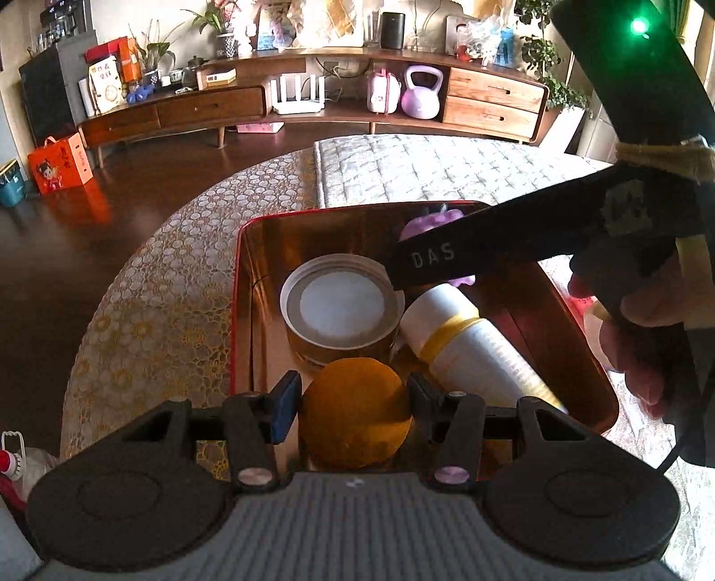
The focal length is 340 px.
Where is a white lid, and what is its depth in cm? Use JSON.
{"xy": [443, 301], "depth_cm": 17.8}
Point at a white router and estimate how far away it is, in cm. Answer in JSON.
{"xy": [299, 105], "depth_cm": 144.6}
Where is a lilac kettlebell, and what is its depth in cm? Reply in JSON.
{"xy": [420, 101], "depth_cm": 134.4}
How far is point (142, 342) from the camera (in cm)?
21.8
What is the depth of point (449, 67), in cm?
120.5
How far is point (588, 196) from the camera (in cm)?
10.1
